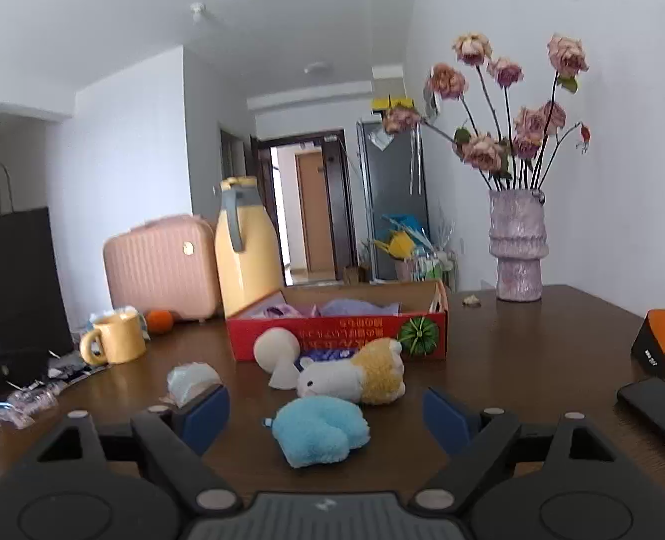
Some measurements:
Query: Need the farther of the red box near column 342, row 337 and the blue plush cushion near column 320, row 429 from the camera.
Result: red box
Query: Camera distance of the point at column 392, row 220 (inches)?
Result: 117.1
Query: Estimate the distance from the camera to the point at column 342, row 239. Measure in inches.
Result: 202.6
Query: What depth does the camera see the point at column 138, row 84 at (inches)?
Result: 112.5
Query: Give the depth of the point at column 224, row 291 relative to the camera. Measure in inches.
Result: 30.9
